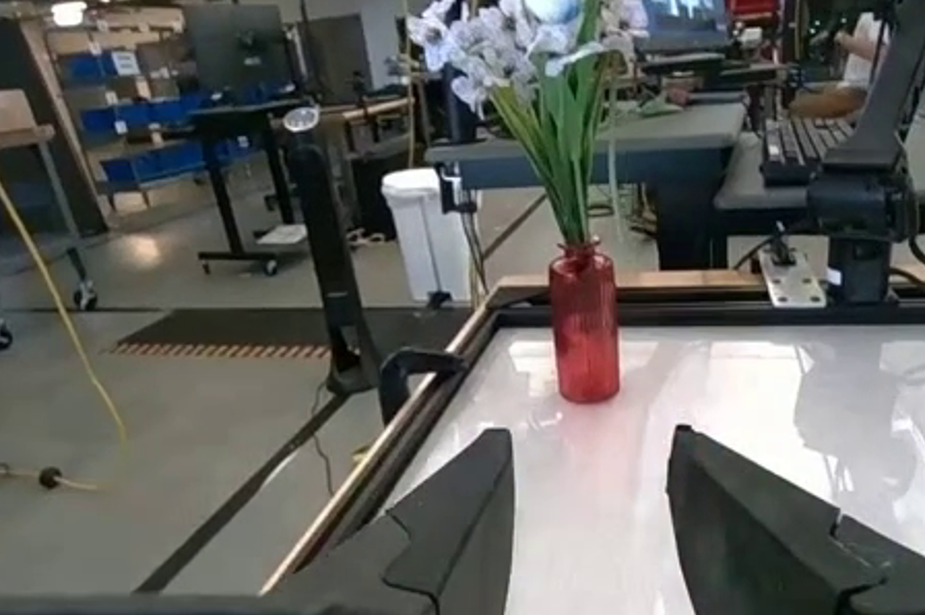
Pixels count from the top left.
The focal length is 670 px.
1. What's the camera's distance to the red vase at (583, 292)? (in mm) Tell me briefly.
The red vase at (583, 292) sits 515 millimeters from the camera.
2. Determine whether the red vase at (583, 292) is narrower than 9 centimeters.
Yep
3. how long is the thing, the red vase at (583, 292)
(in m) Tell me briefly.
Tip to tip, the red vase at (583, 292) measures about 0.129 meters.
